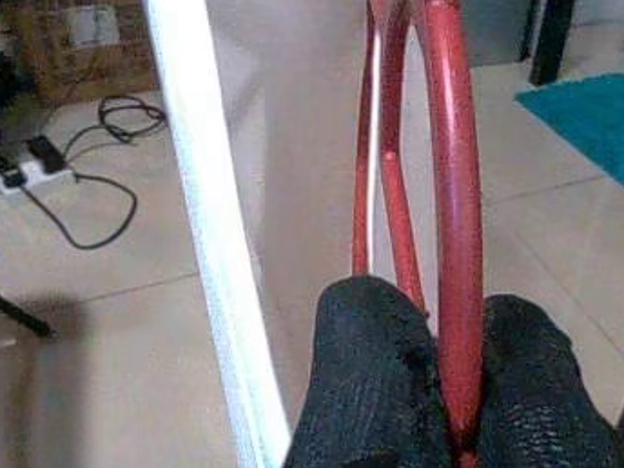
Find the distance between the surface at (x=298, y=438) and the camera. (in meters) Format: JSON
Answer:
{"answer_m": 0.067}
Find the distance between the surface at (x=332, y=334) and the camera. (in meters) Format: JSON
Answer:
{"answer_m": 0.077}
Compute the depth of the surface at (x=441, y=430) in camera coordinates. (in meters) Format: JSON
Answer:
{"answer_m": 0.066}
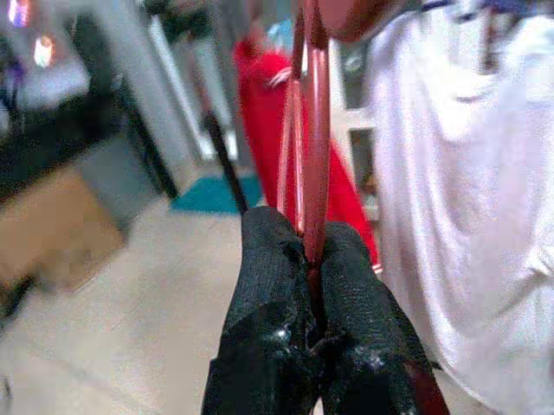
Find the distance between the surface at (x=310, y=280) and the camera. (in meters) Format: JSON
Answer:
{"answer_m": 0.072}
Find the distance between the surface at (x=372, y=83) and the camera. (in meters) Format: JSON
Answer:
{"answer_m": 0.459}
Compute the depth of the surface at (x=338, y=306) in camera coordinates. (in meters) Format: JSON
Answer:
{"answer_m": 0.062}
